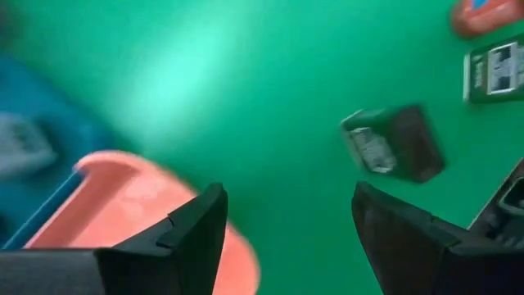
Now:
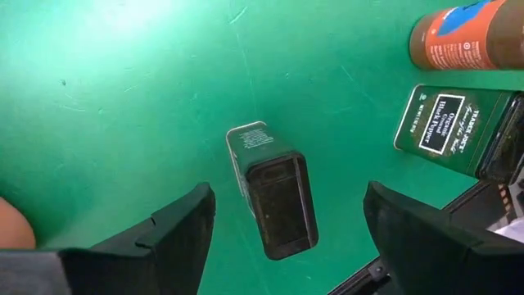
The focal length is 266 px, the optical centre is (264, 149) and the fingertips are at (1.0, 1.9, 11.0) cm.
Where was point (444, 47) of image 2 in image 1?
[482, 15]
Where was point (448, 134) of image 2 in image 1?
[511, 74]
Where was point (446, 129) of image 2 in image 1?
[508, 70]
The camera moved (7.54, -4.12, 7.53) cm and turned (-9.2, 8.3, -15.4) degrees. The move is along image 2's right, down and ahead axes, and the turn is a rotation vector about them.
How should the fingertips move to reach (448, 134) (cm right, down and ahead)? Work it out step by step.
Match in image 1: (511, 74)
Lens distortion: small
Without the rotation = (511, 74) rotated by (9.2, -8.3, 15.4) degrees = (470, 97)
Shift in y = 97 - 134 = -37 px
Pixels from centre = 97 - 149 = -52 px
Depth = (focal length · move down - pixels from centre · move ahead) / shift = (266 · (-4.12) - (-52) · 7.53) / (-37) = (-1095.92 - (-391.56)) / (-37) = -704.36 / (-37) = 19.0 cm
Right of the camera ≈ 13.3 cm
Down from the camera ≈ -1.1 cm
Offset = (right, down, depth) - fingertips = (13.3, -1.1, 19.0) - (1.0, 1.9, 11.0) = (12.3, -3.0, 8.0) cm
Is that point where the fingertips would close? no
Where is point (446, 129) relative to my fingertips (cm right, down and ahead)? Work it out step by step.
Match in image 1: (508, 70)
Lens distortion: small
Without the rotation = (508, 70) rotated by (9.2, -8.3, 15.4) degrees = (469, 93)
Shift in y = 93 - 129 = -36 px
Pixels from centre = 93 - 149 = -56 px
Depth = (focal length · move down - pixels from centre · move ahead) / shift = (266 · (-4.12) - (-56) · 7.53) / (-36) = (-1095.92 - (-421.68)) / (-36) = -674.24 / (-36) = 18.7 cm
Right of the camera ≈ 12.9 cm
Down from the camera ≈ -1.5 cm
Offset = (right, down, depth) - fingertips = (12.9, -1.5, 18.7) - (1.0, 1.9, 11.0) = (11.9, -3.4, 7.7) cm
Is that point where the fingertips would close? no
